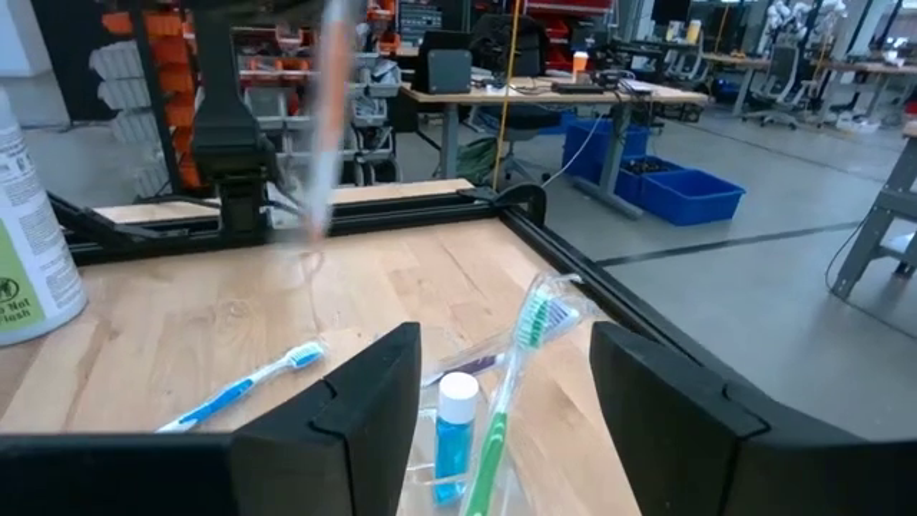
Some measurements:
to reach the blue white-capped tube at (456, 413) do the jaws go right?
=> No.
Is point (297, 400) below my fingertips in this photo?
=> Yes.
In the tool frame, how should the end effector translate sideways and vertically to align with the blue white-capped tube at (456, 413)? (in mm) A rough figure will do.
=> 13 mm to the left and 116 mm down.
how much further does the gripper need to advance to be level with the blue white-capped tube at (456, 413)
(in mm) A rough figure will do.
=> Approx. 118 mm.
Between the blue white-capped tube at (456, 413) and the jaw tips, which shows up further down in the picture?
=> The blue white-capped tube at (456, 413).
